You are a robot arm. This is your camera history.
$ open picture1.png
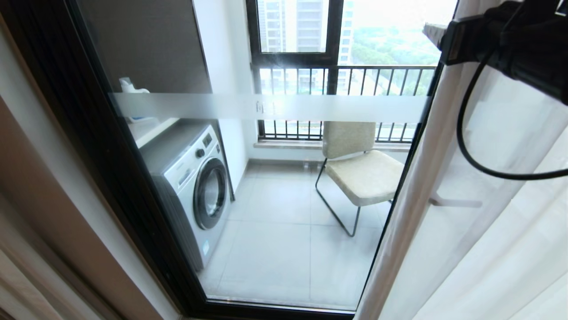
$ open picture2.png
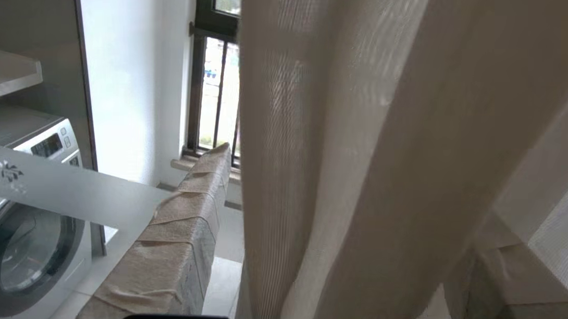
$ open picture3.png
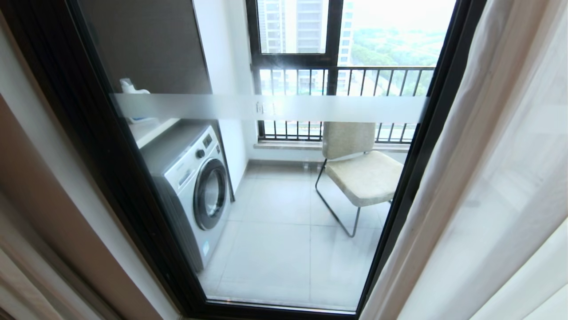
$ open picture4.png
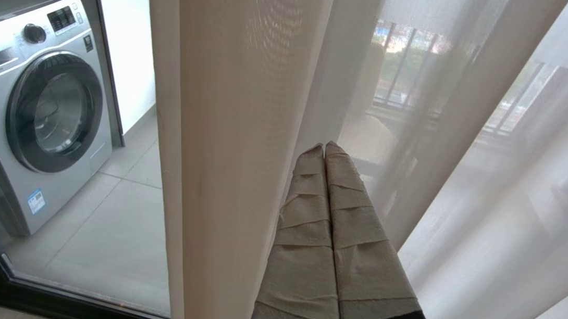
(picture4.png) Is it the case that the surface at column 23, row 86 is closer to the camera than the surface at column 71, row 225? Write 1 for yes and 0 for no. 1
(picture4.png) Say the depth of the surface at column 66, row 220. 148 centimetres.
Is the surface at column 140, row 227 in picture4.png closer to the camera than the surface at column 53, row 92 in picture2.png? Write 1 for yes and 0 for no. 0
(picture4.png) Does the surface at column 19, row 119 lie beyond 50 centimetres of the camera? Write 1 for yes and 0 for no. 1
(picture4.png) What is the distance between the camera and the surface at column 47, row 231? 143 centimetres.
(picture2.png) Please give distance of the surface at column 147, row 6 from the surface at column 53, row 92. 56 centimetres.
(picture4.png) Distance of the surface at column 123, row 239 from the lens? 146 centimetres.
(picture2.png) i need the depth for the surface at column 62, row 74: 127 centimetres.
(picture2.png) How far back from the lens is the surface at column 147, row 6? 154 centimetres.
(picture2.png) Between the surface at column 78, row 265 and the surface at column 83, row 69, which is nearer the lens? The surface at column 83, row 69.
